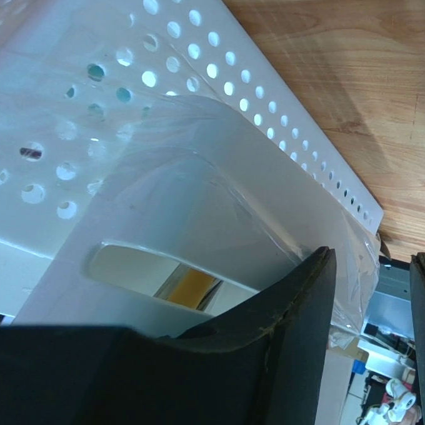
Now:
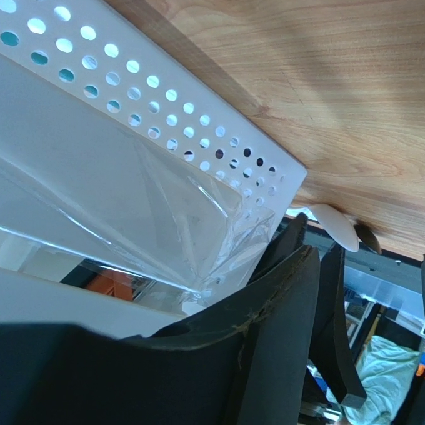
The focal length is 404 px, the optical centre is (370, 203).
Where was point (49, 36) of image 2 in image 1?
[183, 40]
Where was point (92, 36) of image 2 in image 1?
[216, 42]
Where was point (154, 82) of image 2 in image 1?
[260, 93]
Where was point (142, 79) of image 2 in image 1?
[252, 89]
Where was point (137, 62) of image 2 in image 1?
[248, 72]
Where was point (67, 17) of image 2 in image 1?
[198, 22]
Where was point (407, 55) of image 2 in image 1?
out of view
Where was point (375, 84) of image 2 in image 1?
out of view
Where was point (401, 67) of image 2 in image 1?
out of view
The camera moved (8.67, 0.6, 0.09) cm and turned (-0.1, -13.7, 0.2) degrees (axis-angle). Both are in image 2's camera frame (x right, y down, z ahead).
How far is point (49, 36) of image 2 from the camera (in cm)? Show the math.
In image 1: (183, 40)
Lens distortion: too large to triangulate
Depth ≈ 14.2 cm
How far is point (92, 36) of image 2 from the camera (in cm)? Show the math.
In image 1: (216, 42)
Lens distortion: too large to triangulate
Depth ≈ 15.2 cm
